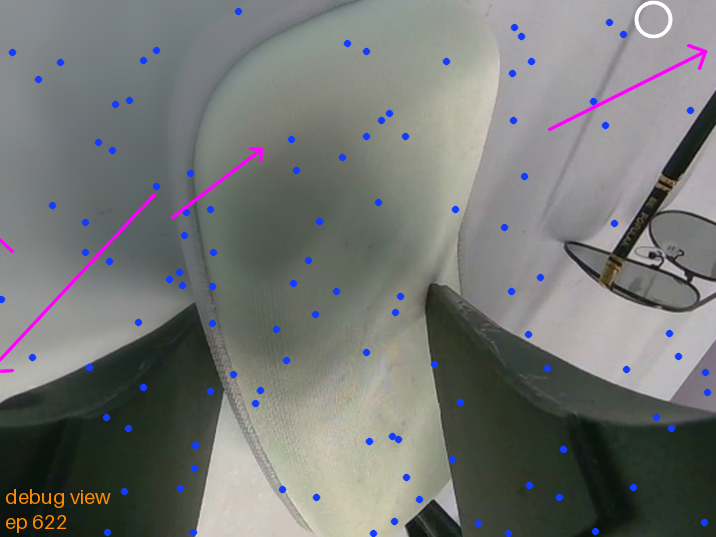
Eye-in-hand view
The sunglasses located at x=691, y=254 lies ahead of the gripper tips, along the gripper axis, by 8 cm.
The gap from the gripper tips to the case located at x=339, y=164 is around 5 cm.
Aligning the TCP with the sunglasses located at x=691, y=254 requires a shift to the right.
